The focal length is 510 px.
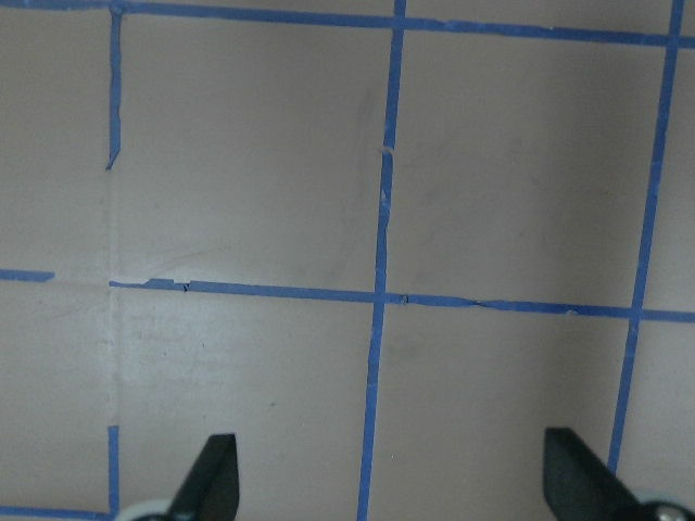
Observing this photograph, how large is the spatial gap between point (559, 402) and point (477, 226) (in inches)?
7.40

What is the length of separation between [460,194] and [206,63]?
0.826 feet

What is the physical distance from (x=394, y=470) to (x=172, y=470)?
0.218m

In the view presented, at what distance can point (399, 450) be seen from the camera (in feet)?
1.610

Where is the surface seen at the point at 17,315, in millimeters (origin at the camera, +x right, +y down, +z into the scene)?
(-313, 52, 475)

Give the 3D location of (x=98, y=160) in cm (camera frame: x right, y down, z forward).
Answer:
(-22.6, -9.0, 45.4)

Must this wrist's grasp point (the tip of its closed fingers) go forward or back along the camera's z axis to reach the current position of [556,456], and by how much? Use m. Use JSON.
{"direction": "back", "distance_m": 0.024}

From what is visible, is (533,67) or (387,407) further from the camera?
(387,407)

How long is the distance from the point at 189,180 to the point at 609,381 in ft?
1.423

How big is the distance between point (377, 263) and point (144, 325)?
22.6cm

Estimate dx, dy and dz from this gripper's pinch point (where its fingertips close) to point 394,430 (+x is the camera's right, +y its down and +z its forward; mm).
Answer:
(32, 106, 327)

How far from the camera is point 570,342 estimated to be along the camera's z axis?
18.63 inches

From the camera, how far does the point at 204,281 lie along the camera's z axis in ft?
1.538

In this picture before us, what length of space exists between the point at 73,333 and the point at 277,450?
0.736 feet

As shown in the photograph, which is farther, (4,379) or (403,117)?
(4,379)

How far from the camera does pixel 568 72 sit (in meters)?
0.439

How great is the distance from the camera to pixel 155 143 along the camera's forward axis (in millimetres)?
451

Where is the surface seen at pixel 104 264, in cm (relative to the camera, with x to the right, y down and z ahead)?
(-22.7, 0.3, 46.7)

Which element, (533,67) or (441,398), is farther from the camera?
(441,398)

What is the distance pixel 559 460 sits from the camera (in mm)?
134

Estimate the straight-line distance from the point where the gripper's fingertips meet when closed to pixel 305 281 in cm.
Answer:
31.4

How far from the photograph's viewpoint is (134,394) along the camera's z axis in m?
0.485

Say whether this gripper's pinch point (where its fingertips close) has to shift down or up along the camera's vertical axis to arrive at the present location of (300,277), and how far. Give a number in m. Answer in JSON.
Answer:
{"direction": "up", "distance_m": 0.042}

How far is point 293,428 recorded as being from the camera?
48.8 centimetres

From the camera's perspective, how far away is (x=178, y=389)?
48.4 cm
